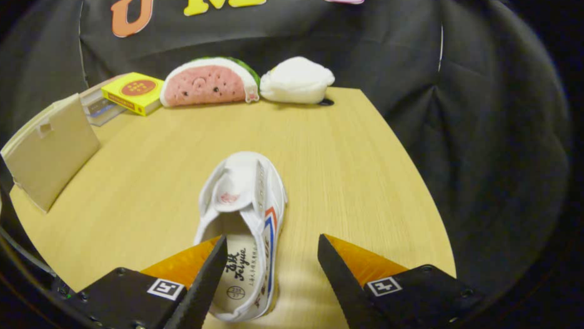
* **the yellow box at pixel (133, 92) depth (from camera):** 45.9 cm.
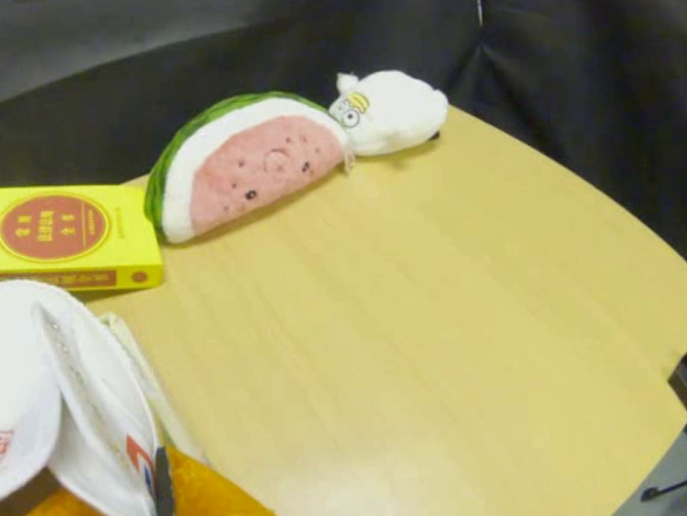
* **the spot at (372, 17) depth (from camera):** 83.5 cm.
